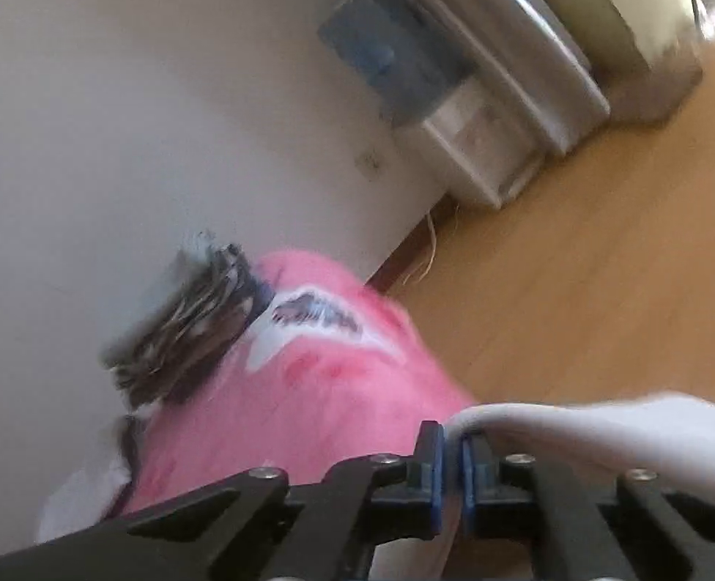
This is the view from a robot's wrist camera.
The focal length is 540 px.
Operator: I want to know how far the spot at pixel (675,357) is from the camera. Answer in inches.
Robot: 31.4 in
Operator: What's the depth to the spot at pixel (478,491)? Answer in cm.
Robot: 8.9 cm
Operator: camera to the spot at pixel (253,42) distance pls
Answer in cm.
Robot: 147.3 cm
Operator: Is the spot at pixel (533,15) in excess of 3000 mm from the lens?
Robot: nope
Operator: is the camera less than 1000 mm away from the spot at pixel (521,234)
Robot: nope
